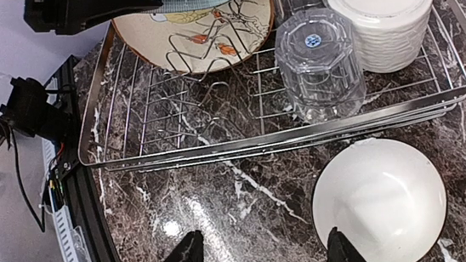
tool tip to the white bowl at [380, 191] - 183 millimeters
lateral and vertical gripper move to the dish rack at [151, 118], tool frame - 167 millimeters to the left; 115 millimeters down
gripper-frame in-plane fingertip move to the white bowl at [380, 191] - 104 millimeters to the right; 92 millimeters down
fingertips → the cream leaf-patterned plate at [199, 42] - 308 millimeters
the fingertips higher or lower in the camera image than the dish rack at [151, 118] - lower
